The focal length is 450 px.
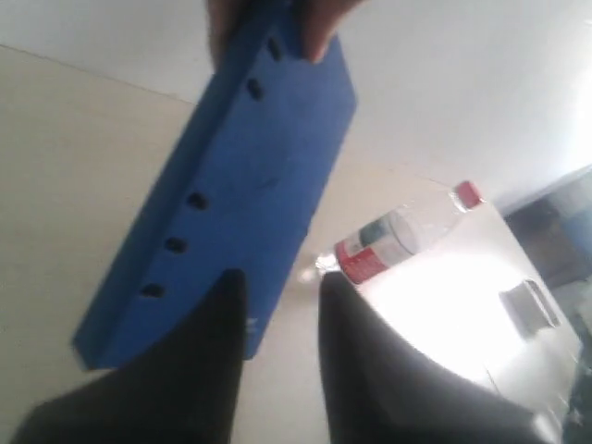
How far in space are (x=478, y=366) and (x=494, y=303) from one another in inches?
13.55

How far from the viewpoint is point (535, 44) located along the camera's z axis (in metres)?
0.804

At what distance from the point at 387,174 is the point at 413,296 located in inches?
14.06

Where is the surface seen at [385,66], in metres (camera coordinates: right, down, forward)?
(0.139, -0.206, 0.697)

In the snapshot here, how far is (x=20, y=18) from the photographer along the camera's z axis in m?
0.416

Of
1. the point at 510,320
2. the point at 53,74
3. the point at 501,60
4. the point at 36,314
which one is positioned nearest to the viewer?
the point at 36,314

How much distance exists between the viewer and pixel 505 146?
1.237m

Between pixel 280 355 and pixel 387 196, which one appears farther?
pixel 387 196

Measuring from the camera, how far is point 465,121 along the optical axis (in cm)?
99.2

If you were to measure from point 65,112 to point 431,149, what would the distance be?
0.822m

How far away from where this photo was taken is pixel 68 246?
374 mm

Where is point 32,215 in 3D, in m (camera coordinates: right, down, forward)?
(-0.209, 0.011, 0.367)

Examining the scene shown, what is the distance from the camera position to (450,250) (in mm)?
1131

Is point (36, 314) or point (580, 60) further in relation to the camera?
point (580, 60)

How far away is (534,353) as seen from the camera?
3.832ft

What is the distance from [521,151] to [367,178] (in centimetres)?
61.5

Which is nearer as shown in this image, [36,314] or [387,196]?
[36,314]

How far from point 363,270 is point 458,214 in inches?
5.49

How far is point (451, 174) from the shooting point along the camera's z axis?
1.290 meters

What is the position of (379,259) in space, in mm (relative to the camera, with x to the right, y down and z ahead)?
(108, 73, 574)

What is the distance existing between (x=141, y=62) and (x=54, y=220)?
22.6 centimetres

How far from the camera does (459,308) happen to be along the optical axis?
947 millimetres

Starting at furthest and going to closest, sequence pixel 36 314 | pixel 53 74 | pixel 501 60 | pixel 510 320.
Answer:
pixel 510 320
pixel 501 60
pixel 53 74
pixel 36 314
